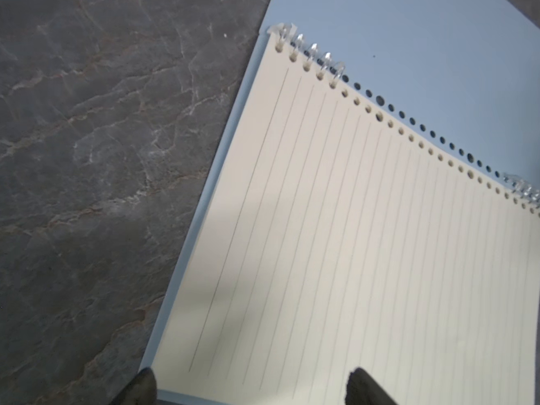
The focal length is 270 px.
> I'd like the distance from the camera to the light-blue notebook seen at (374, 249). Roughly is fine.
170 millimeters
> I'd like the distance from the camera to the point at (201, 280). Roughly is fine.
129 millimeters
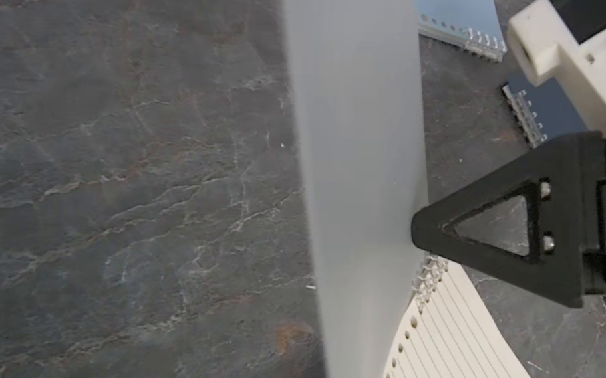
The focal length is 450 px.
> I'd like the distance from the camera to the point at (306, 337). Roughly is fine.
216 millimeters
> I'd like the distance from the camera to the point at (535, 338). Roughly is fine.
287 millimeters
